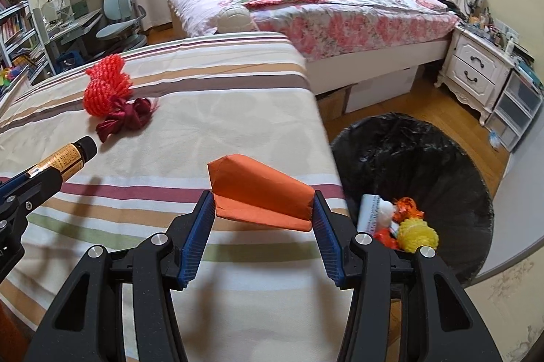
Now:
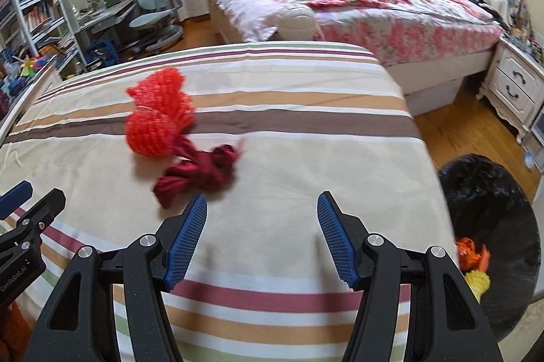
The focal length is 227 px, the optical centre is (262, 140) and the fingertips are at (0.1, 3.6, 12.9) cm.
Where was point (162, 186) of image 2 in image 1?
[101, 125]
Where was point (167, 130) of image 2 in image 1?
[110, 93]
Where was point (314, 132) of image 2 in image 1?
[212, 89]
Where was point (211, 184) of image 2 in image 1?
[132, 123]
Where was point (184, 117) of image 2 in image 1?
[124, 89]
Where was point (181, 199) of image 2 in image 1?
[114, 137]
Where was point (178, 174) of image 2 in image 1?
[112, 118]
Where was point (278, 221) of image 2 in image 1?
[172, 142]
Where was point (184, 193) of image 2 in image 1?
[117, 133]
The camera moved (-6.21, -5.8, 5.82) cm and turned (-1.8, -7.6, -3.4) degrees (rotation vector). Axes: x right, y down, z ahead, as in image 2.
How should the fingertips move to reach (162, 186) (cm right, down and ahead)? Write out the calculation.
In image 1: (101, 125)
Lens distortion: too large to triangulate
Estimated depth ≈ 13.4 cm
Right of the camera ≈ -6.5 cm
Down from the camera ≈ 3.0 cm
From the fingertips = (right, down, depth) − fingertips = (-6.5, 3.0, 13.4) − (0.1, 3.6, 12.9) = (-6.6, -0.6, 0.5) cm
Between the fingers? no
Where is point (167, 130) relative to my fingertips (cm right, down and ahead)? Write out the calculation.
In image 1: (110, 93)
Lens distortion: too large to triangulate
Estimated depth ≈ 15.8 cm
Right of the camera ≈ -7.1 cm
Down from the camera ≈ -0.8 cm
From the fingertips = (right, down, depth) − fingertips = (-7.1, -0.8, 15.8) − (0.1, 3.6, 12.9) = (-7.2, -4.4, 2.9) cm
Between the fingers? no
